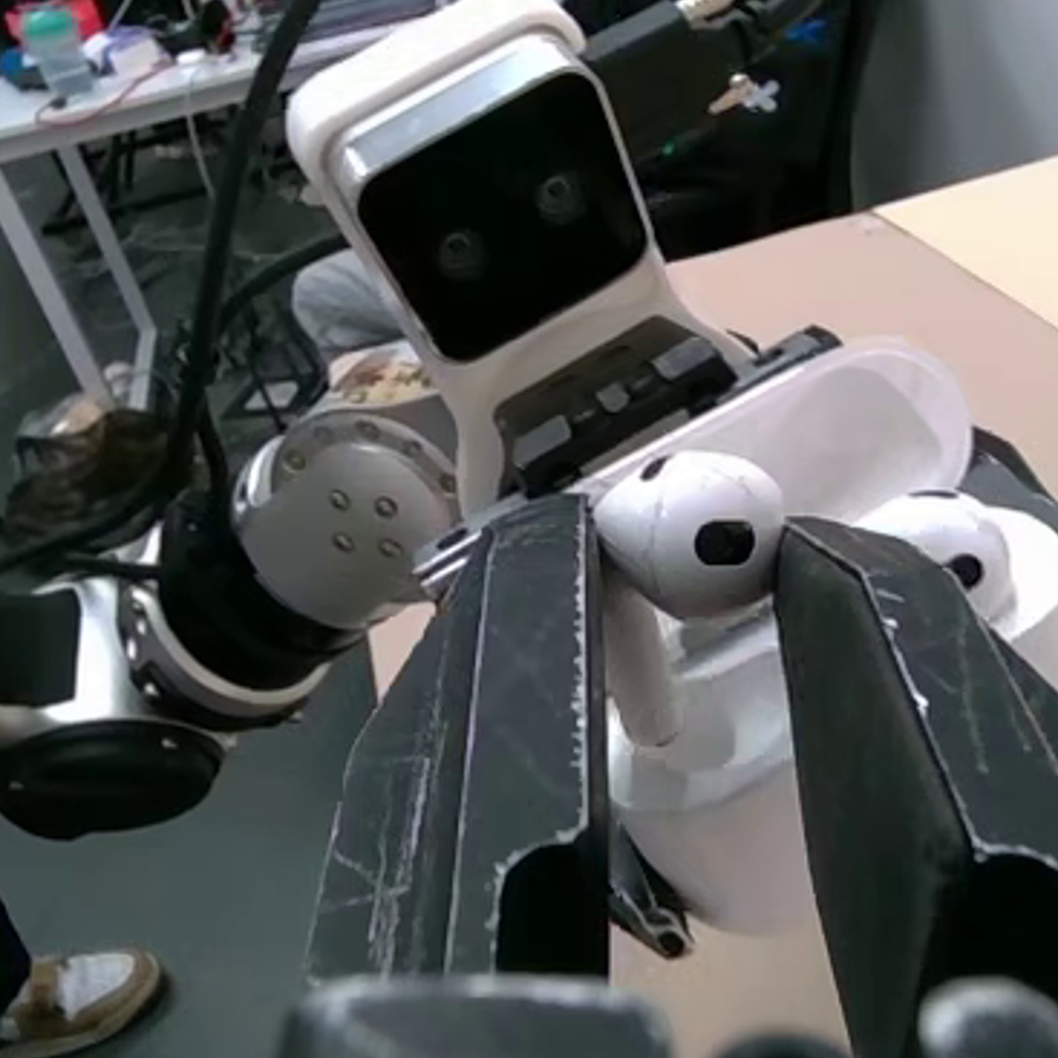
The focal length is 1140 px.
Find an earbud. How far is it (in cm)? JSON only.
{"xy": [693, 523], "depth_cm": 9.8}
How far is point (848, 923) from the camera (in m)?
0.08
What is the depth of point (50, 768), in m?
0.31
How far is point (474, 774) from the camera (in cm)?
6.3
